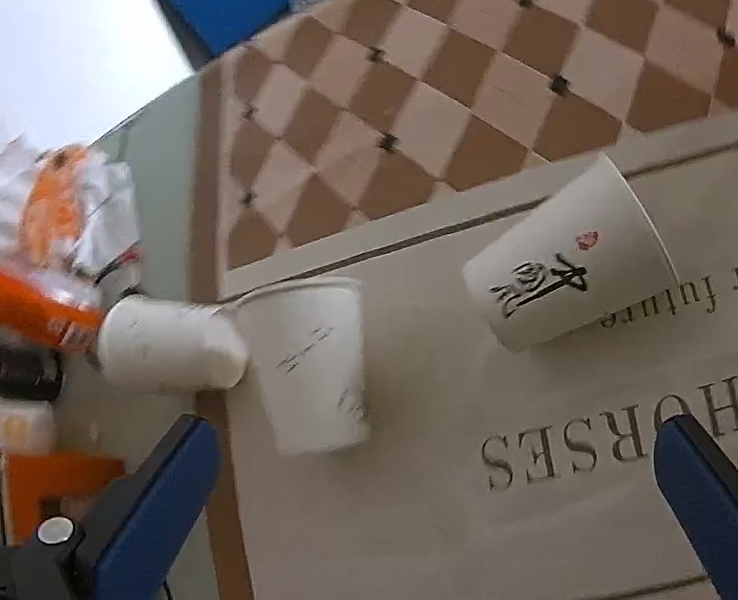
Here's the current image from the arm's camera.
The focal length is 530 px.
- Distance from camera to the spot at (195, 129): does it exceed 20 cm? Return a boolean.
= True
- Distance from camera to the spot at (193, 226): does it exceed 94 cm? Return a boolean.
= False
- Distance from camera to the spot at (338, 516): does it exceed 20 cm? Return a boolean.
= True
- Distance from camera to the spot at (716, 420): does it exceed 33 cm? Return a boolean.
= False
- Distance from camera to the spot at (16, 374): does it exceed 90 cm? Return a boolean.
= False
- Distance from camera to the spot at (445, 541): does it exceed 62 cm? Return a boolean.
= False
- How far off is the spot at (193, 226) from the spot at (16, 374) (cm)? Leave out the unit.
= 24
- Is the spot at (492, 583) less than 60 cm from the camera? Return a boolean.
= True
